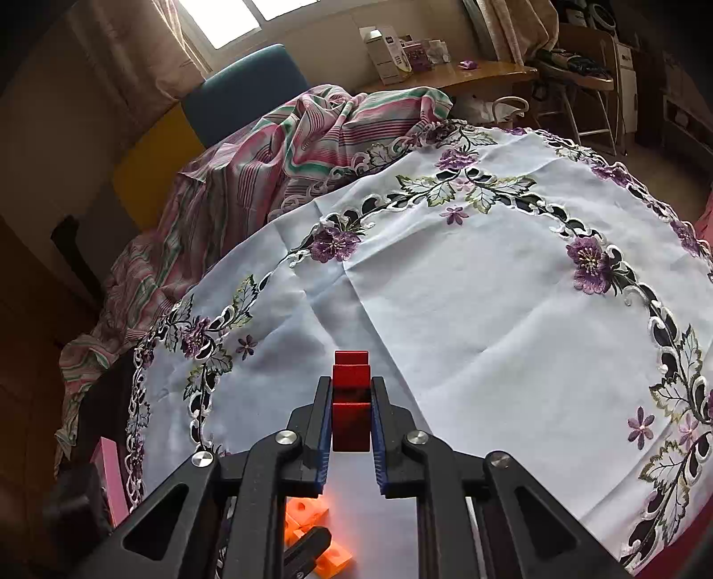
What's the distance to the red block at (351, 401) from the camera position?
About 0.106 m
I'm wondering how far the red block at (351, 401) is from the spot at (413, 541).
About 0.120 m
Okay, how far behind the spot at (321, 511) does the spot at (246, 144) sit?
About 0.269 m
